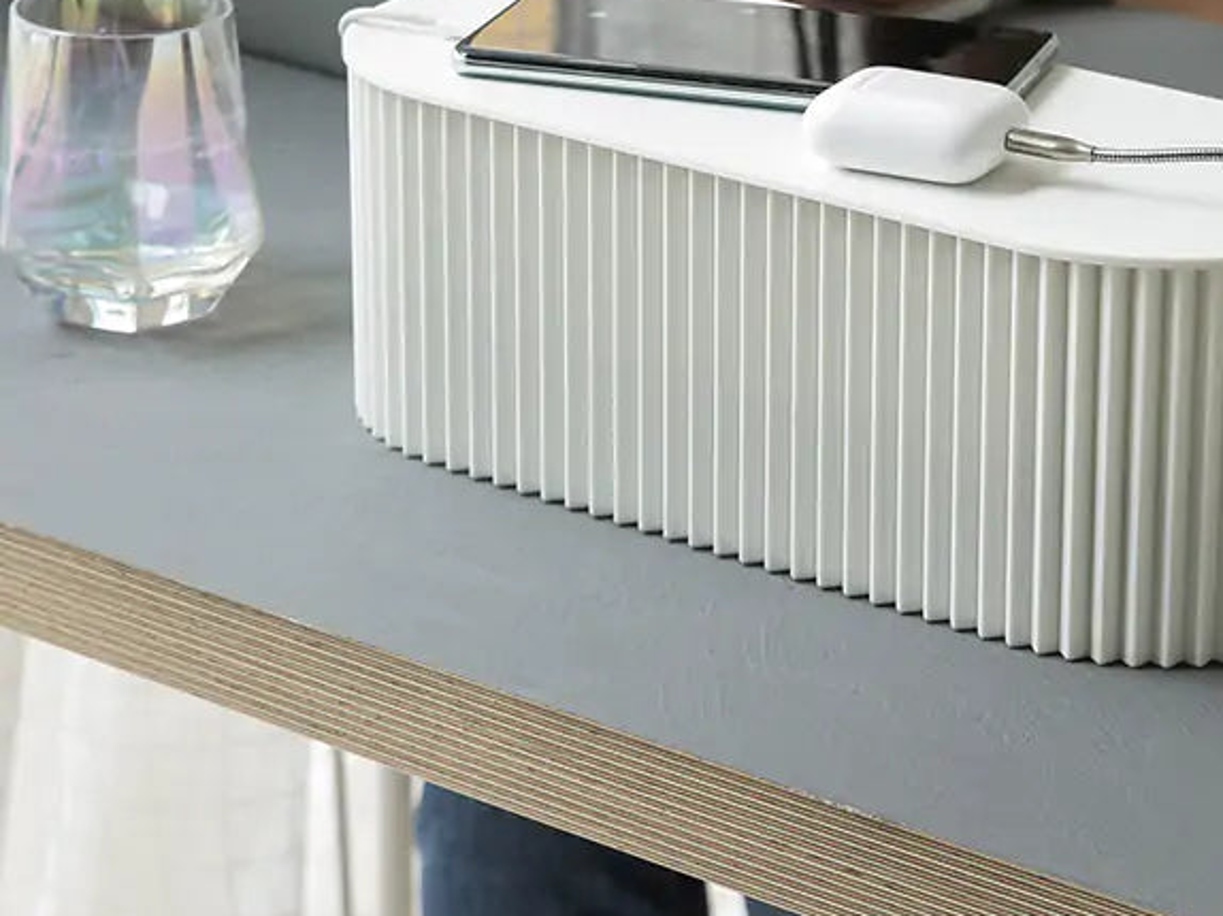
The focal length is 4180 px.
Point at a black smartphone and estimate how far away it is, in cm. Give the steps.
Position in the image: (734, 45)
Edges: (461, 41), (1053, 54)
Span in pixels = √((1053 - 461)² + (54 - 41)²) = 592 px
Real span ≈ 16.4 cm
Depth = focal length × real span / span in pixels = 4180 × 16.4 / 592 = 115.8 cm
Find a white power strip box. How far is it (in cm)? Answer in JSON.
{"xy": [889, 344], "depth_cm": 108.3}
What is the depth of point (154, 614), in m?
1.111
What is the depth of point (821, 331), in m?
1.092
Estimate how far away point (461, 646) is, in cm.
107.8
